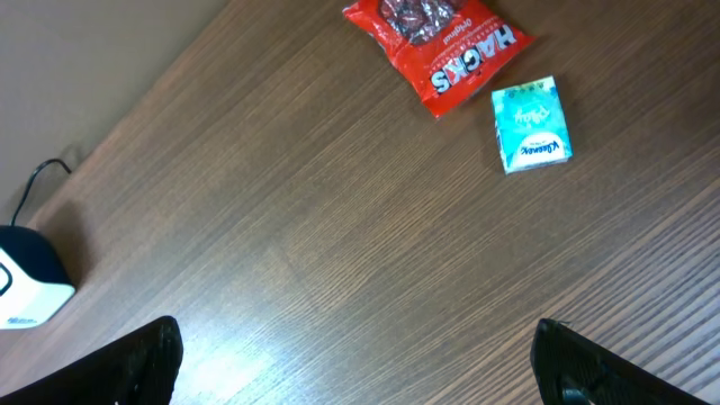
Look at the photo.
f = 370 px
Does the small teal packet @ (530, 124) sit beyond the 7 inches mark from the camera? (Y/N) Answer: Y
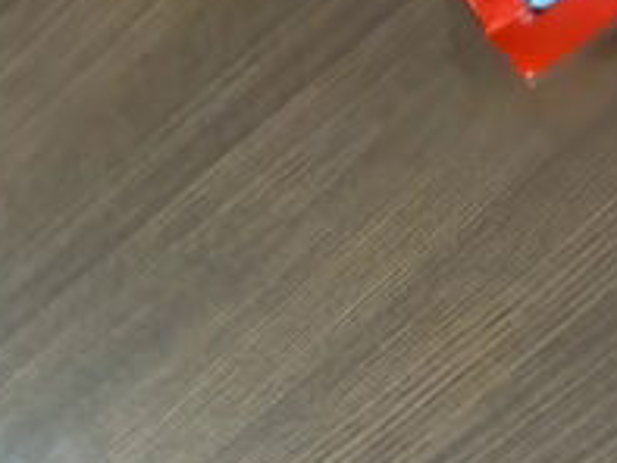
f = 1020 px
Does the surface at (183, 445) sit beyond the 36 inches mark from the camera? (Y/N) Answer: N
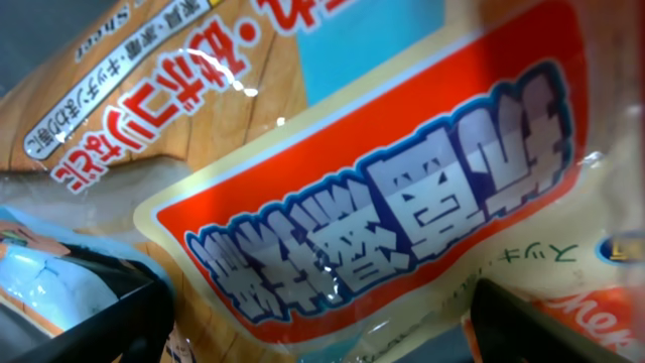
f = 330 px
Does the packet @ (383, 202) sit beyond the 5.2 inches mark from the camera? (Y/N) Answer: N
